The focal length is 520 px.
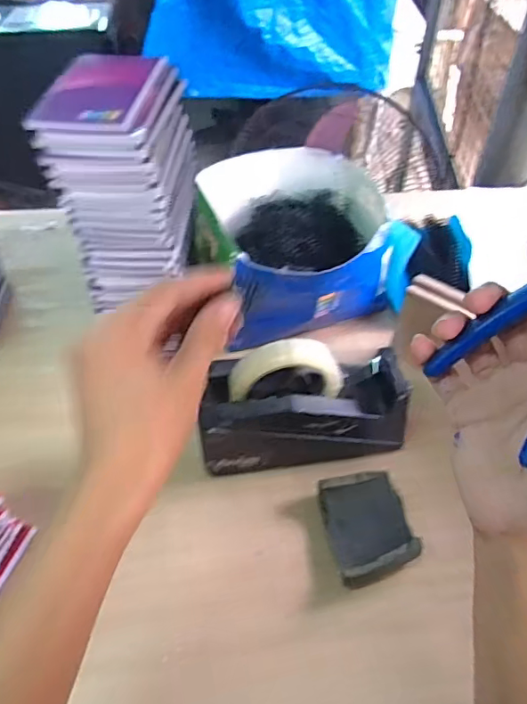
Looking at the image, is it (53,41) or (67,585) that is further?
(53,41)

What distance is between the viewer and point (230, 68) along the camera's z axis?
170.4 cm

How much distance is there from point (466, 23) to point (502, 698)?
180.3 centimetres

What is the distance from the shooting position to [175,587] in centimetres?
44.8

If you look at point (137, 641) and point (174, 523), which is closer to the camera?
point (137, 641)

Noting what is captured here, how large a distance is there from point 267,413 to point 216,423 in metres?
0.046

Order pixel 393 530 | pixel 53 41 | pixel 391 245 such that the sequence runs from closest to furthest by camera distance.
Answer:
pixel 393 530
pixel 391 245
pixel 53 41

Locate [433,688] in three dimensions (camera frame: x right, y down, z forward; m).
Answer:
(0.125, 0.247, 0.381)

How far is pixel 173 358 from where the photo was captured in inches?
10.09

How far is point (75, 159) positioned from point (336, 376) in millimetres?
290

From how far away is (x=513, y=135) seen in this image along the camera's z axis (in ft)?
2.921

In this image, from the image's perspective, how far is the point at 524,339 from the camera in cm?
27.1

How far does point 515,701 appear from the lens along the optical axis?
0.260 metres

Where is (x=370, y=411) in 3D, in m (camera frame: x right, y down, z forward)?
(0.105, 0.058, 0.505)

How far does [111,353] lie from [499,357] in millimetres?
200

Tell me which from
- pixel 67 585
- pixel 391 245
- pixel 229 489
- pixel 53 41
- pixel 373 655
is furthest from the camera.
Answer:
pixel 53 41

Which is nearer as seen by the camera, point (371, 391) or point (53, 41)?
point (371, 391)

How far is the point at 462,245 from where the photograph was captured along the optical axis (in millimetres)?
683

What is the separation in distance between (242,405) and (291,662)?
8.41 inches

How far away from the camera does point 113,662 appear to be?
16.17 inches

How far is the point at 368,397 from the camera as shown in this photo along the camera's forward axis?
505 millimetres

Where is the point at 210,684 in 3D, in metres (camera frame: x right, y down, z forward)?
(-0.043, 0.268, 0.417)

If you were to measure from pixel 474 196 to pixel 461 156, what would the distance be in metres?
0.298
